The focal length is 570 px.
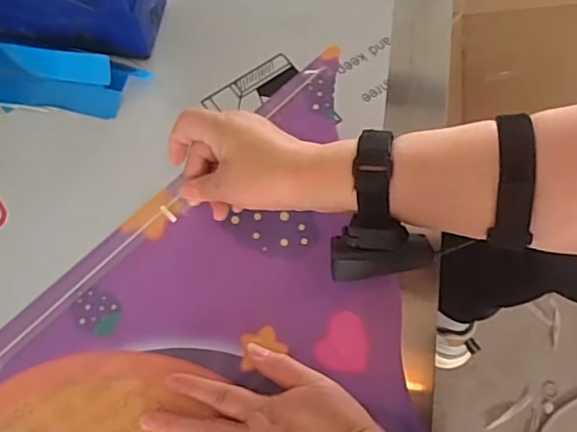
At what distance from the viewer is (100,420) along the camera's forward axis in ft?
1.403

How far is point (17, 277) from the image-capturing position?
462 millimetres

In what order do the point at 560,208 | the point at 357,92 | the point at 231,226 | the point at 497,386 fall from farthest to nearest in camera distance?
the point at 497,386 → the point at 357,92 → the point at 231,226 → the point at 560,208

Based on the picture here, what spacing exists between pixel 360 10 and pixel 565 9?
0.667 metres

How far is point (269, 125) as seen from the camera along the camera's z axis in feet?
1.391

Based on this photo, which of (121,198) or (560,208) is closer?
(560,208)

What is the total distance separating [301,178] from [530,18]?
0.842 meters

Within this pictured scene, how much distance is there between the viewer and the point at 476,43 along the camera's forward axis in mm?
1049

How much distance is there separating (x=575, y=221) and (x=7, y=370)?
0.414m

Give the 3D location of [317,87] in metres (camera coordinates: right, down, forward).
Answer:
(0.026, -0.119, 0.524)

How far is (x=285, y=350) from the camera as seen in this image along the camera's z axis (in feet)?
1.474

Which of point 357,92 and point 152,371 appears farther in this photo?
point 357,92

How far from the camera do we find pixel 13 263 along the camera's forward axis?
0.465 m

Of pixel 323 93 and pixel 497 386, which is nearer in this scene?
pixel 323 93

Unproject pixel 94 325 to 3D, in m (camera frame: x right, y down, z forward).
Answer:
(-0.153, 0.086, 0.446)

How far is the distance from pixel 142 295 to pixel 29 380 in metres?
0.103

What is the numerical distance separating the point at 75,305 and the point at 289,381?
18.0cm

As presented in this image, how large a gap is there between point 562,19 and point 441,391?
0.691 metres

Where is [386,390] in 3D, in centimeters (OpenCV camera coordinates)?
(7.5, 13.4, 44.2)

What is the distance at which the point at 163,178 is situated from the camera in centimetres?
50.3

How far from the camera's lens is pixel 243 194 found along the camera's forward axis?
412mm

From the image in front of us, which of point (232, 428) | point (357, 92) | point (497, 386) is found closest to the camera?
point (232, 428)

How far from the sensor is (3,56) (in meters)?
0.504
